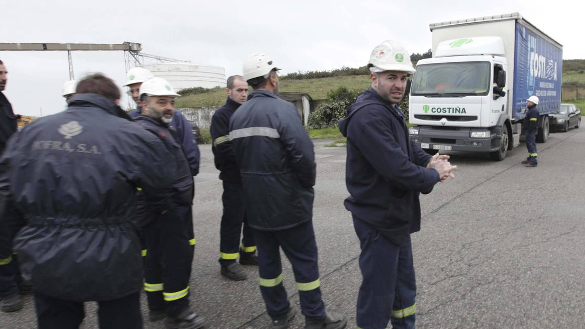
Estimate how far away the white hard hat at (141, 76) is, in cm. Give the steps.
Opposite edges: (125, 82), (154, 75)
Physical size: about 30.1 cm
Apparent size = sqrt((154 - 125)^2 + (82 - 75)^2) = 30 px
Focal length: about 460 px
Distance from the camera = focal length * physical size / apparent size = 460 * 30.1 / 30 = 461.5 cm
